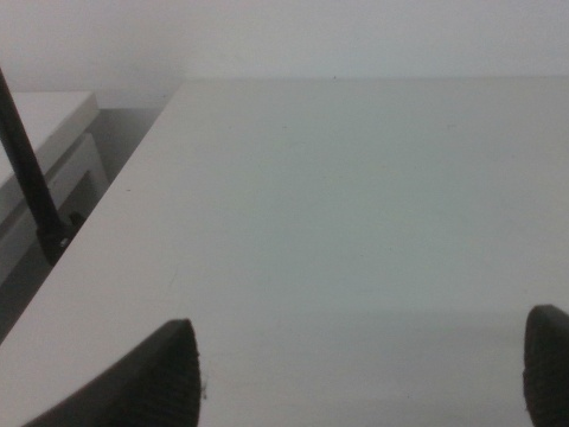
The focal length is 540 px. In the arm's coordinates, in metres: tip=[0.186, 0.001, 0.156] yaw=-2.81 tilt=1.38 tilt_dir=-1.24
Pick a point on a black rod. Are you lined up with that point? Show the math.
Black rod: pixel (18, 141)
Spot straight below the gripper: below the picture
Error right in the picture ≈ -0.249 m
Error up in the picture ≈ 0.287 m
Picture right, in the arm's axes = (cos(yaw), sin(yaw)) = (cos(-2.81), sin(-2.81)) = (-0.946, -0.326)
Picture up, in the arm's axes = (-sin(yaw), cos(yaw)) = (0.326, -0.946)
Move = error right * picture right + error up * picture up = -0.249 * (-0.946, -0.326) + 0.287 * (0.326, -0.946) = (0.329, -0.190) m
Target = tip + move = (0.186, 0.001) + (0.329, -0.190) = (0.515, -0.189) m
Distance to move = sqrt(0.329^2 + (-0.190)^2) = 0.380 m
Lined up (within 0.02 m)? 0.380 >= 0.02, so no
